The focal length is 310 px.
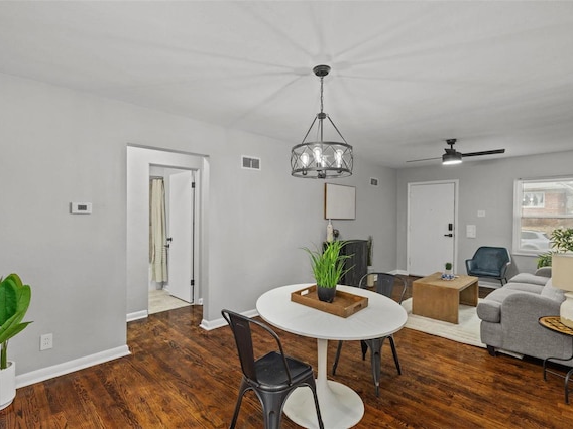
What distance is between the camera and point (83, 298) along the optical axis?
278 cm

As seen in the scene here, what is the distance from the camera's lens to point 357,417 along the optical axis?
2.11 meters

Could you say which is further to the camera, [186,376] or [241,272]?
[241,272]

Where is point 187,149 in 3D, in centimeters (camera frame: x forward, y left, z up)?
(346, 110, 72)

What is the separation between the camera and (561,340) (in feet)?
8.91

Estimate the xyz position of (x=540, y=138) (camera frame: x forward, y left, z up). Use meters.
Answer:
(4.28, -3.47, 1.04)

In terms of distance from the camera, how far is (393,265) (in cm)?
704

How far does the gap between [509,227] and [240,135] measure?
510cm

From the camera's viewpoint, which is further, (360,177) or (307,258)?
(360,177)

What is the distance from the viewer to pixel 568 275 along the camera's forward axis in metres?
2.35

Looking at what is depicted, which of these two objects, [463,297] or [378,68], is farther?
[463,297]

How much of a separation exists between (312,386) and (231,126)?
296cm

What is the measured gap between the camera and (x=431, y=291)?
13.4ft

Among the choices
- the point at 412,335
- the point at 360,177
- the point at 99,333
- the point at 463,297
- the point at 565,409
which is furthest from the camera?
the point at 360,177

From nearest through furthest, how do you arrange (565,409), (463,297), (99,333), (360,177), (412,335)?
(565,409) < (99,333) < (412,335) < (463,297) < (360,177)

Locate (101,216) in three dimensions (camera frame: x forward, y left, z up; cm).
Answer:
(287, 170, -1)

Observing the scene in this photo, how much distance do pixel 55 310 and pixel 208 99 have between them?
89.2 inches

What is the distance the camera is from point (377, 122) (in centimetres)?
362

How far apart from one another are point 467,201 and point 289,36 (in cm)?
568

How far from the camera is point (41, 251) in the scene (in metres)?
2.56

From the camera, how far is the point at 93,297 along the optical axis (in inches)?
112

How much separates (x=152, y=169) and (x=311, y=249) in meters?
2.90

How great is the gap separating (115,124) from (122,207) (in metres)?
0.79
